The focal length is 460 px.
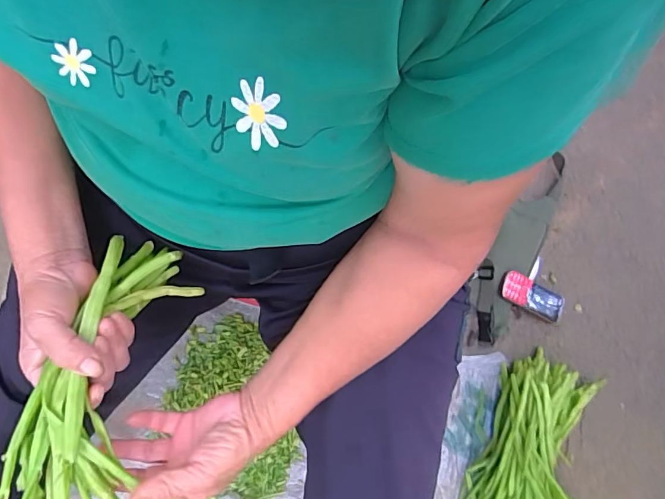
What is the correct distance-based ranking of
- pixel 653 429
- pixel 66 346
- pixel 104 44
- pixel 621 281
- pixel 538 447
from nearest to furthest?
pixel 104 44 < pixel 66 346 < pixel 538 447 < pixel 653 429 < pixel 621 281

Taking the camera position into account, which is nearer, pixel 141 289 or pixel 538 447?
pixel 141 289

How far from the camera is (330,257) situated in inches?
14.91

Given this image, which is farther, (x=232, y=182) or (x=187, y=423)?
(x=187, y=423)

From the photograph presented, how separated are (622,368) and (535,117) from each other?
70.3cm

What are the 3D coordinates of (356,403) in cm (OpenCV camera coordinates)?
(2.0, 13.2, 38.1)

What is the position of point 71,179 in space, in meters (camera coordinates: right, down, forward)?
(-0.220, -0.058, 0.389)

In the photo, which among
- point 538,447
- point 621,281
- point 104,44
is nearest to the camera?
point 104,44

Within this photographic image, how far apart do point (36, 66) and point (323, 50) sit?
173 millimetres

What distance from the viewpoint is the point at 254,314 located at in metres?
0.811

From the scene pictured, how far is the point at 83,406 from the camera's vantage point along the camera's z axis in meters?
0.323

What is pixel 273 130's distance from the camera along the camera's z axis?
0.767ft

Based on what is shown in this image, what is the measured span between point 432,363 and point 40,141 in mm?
369

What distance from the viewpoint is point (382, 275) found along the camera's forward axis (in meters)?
0.329

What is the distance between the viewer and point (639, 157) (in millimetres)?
906

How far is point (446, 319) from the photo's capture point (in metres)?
0.407

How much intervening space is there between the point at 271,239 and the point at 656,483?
0.741 meters

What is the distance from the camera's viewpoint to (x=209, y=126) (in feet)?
0.817

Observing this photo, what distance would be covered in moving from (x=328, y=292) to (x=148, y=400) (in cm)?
54.7

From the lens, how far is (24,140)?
1.174 ft

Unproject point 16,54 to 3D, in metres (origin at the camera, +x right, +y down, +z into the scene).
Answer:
(-0.175, -0.107, 0.260)

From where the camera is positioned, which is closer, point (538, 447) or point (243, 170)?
point (243, 170)

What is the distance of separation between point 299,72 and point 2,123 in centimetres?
27.4
